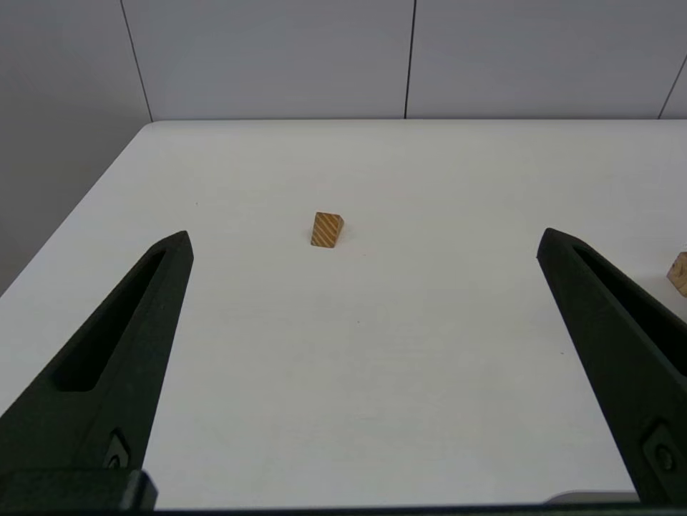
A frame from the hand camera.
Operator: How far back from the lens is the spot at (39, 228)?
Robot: About 85.2 cm.
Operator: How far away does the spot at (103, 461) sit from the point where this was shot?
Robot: About 6.6 cm.
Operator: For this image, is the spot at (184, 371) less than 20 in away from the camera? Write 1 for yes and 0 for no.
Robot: 1
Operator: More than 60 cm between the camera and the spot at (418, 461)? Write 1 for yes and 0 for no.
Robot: 0
